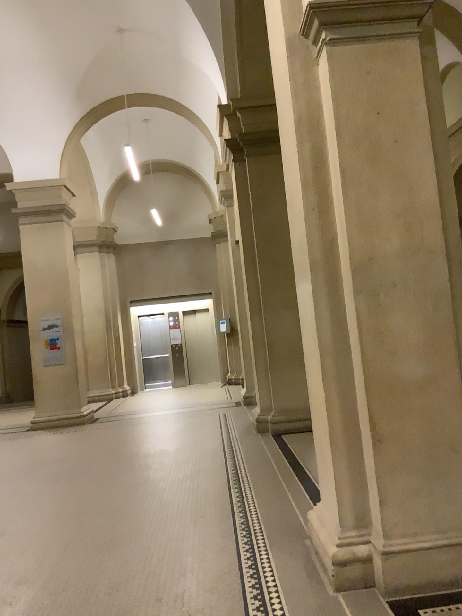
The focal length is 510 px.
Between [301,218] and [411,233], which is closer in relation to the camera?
[411,233]

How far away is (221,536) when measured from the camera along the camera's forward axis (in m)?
3.68

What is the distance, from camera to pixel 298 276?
123 inches

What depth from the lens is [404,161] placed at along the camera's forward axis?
2861 millimetres

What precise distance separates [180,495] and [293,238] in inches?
110

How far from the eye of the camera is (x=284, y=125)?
3227 mm

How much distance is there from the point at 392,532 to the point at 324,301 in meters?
1.31

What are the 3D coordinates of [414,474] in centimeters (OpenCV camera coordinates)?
(99, 93, 276)

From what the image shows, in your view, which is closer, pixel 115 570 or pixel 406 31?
pixel 406 31

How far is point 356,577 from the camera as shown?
2793 mm

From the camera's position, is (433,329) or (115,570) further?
(115,570)

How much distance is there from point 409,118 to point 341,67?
0.47 m

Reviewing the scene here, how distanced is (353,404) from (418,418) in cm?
35

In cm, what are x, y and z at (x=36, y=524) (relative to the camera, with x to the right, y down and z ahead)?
(-161, 185, 425)

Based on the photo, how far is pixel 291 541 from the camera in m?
3.48

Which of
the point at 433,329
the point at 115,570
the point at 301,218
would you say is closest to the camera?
the point at 433,329

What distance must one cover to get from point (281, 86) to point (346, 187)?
930mm

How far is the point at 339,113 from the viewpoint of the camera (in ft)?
9.41

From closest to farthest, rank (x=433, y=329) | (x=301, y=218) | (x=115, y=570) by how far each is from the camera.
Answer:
1. (x=433, y=329)
2. (x=301, y=218)
3. (x=115, y=570)

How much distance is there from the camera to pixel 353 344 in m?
2.86

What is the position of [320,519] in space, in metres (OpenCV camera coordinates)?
(0.57, 1.37, 3.21)

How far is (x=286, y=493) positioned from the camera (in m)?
4.47

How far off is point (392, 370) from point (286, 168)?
1.37 meters
